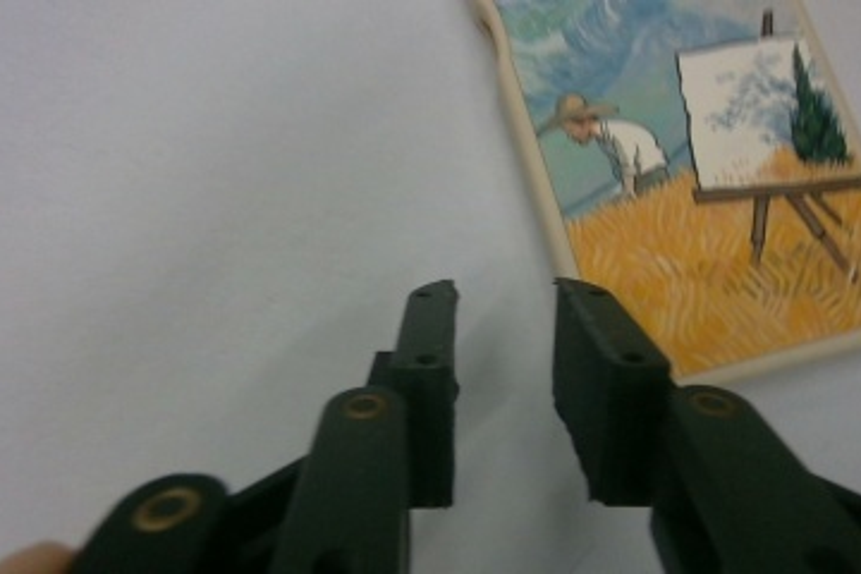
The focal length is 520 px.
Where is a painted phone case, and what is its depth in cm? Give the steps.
Location: (709, 187)
Edge pixels: (542, 212), (849, 119)
Size in the image = √((849 - 542)² + (212 - 119)²) = 321 px
Actual size ≈ 7.9 cm
Depth = focal length × actual size / size in the image = 520 × 7.9 / 321 = 12.8 cm
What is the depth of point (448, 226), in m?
0.134
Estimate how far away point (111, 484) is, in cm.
12.1
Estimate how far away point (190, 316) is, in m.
0.129
